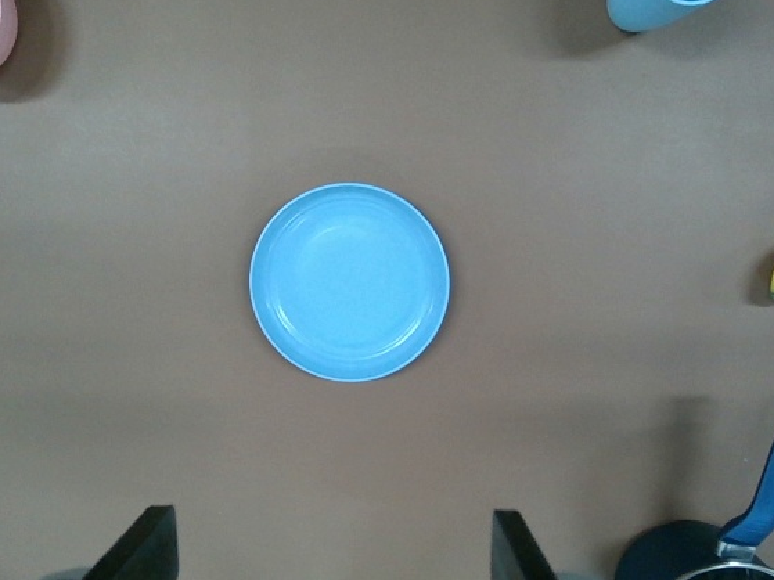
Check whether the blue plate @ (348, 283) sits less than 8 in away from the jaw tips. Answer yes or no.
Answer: No
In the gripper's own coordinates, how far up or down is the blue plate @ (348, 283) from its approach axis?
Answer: Up 2.4 in
